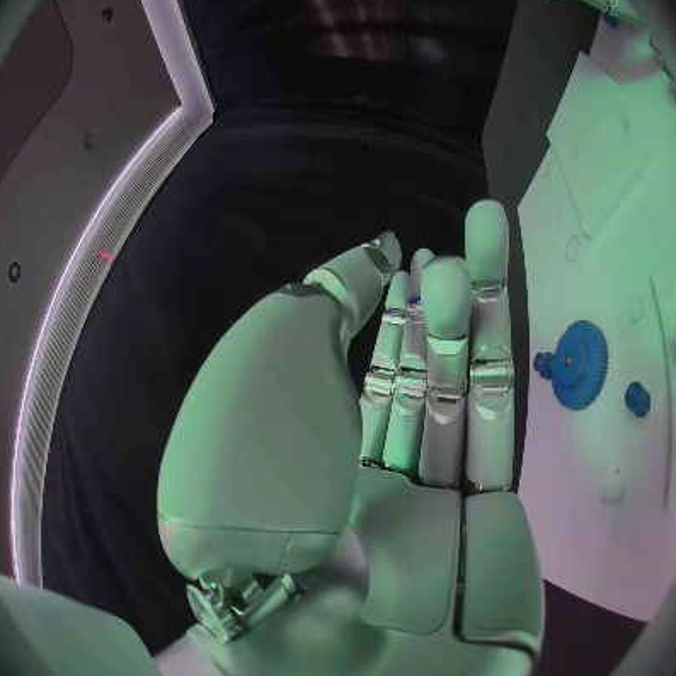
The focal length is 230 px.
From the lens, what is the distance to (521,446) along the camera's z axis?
21.6 cm

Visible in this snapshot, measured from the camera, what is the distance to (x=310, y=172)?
760mm

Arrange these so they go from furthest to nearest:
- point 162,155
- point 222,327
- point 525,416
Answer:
1. point 162,155
2. point 222,327
3. point 525,416

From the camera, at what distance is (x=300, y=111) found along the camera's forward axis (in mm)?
899

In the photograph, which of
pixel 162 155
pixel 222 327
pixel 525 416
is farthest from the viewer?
pixel 162 155

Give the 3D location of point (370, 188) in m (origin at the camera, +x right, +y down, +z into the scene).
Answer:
(0.108, -0.400, 0.706)

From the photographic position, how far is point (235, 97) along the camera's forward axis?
0.939m

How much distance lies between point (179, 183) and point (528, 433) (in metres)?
1.391

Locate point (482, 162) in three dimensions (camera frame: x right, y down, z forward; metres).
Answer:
(0.568, -0.547, 0.699)

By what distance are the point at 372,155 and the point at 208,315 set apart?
0.724 meters

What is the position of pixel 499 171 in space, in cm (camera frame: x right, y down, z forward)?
(33.5, -27.4, 35.9)

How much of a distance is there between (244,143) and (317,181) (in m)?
0.482

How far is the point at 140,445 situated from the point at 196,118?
1317 mm

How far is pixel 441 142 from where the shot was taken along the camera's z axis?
0.739 meters

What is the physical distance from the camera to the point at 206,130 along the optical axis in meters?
0.989

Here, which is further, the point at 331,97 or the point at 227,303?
the point at 331,97

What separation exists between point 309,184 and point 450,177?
0.503 m

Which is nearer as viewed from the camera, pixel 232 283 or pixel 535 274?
pixel 535 274

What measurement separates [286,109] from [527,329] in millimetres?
1236

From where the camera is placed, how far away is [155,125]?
76.5cm

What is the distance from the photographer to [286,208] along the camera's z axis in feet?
2.381

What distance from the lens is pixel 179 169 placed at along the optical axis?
3.001 feet

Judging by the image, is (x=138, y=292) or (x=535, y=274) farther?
(x=138, y=292)
